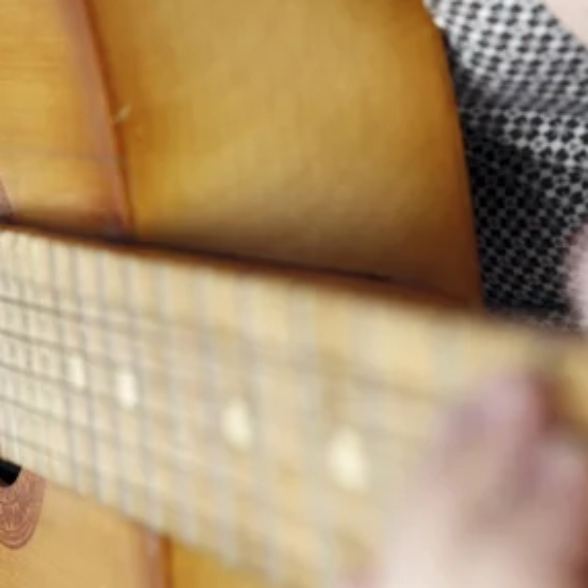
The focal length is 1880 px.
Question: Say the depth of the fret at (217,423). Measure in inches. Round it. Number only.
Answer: 15

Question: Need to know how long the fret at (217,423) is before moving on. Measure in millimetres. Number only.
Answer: 59

